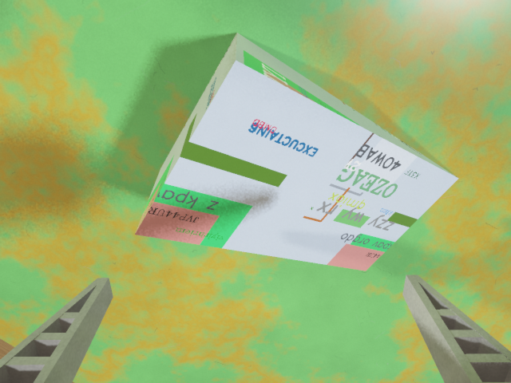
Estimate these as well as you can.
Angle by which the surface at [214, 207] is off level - 22 degrees
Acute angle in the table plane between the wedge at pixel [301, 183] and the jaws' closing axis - 33 degrees
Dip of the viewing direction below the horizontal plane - 59 degrees
